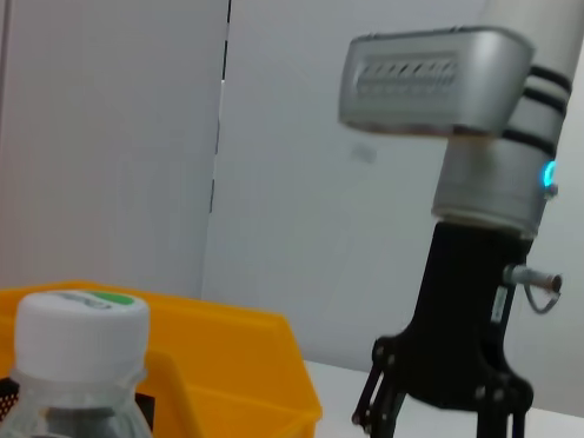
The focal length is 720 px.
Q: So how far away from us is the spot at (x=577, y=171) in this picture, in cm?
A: About 245.4 centimetres.
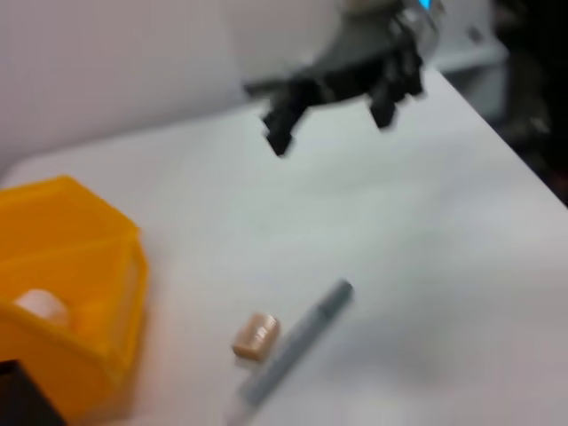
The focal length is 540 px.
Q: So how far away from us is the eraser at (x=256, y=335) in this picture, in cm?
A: About 41.2 centimetres.
